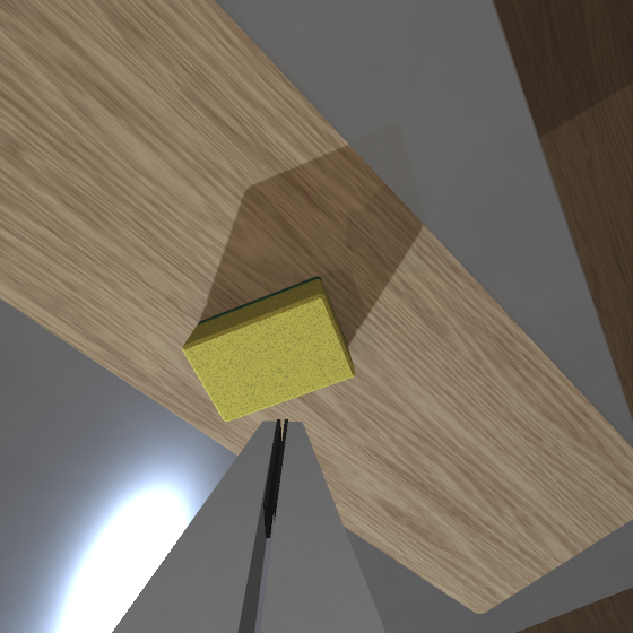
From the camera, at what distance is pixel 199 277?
23.4 cm

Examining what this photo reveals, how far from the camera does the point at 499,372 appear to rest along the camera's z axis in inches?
10.59

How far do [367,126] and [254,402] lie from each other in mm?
173

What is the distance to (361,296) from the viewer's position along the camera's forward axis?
243 mm

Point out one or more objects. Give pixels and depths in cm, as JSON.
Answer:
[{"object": "sponge", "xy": [270, 349], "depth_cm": 21.1}]

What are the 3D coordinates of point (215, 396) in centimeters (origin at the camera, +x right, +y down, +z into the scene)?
(-6.0, 4.7, 22.1)

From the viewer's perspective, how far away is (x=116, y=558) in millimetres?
322

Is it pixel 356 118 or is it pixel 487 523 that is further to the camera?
pixel 487 523

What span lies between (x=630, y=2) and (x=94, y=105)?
1173 mm

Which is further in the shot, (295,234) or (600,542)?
(600,542)

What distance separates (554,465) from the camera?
30.3 centimetres

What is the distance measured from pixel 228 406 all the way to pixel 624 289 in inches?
49.91

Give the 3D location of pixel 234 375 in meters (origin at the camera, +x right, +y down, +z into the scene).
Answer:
(-0.048, 0.035, 0.216)

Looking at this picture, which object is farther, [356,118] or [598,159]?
[598,159]

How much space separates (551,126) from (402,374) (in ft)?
3.140

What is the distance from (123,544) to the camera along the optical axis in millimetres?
316

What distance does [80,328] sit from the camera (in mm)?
243

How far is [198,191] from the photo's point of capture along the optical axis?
0.708 feet
